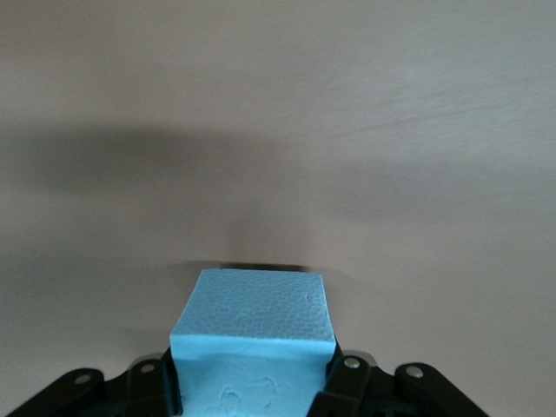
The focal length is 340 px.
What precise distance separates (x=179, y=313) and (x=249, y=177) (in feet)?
0.28

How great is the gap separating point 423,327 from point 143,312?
0.16 meters

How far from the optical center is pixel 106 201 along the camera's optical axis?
175mm

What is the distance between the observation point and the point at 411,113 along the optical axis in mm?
165

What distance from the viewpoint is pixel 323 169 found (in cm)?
17.1

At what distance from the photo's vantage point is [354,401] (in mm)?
88

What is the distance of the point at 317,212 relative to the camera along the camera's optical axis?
17.6 cm

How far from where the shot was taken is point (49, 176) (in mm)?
173

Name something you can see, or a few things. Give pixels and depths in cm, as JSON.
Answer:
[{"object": "light blue block", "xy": [253, 317], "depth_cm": 13.7}]

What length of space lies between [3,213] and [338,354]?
0.605 ft

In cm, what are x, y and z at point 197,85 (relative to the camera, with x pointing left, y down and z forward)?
(4.0, -6.0, 16.3)

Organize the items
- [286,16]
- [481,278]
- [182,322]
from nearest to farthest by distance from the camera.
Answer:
[182,322]
[286,16]
[481,278]

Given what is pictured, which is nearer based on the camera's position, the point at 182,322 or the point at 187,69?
the point at 182,322

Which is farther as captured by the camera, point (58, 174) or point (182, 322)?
point (58, 174)

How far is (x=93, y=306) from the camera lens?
7.41 inches

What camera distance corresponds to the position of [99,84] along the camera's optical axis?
16.3 cm

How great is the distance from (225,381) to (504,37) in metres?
0.20

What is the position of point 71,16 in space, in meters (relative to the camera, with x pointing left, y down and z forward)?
(0.098, -0.091, 0.156)
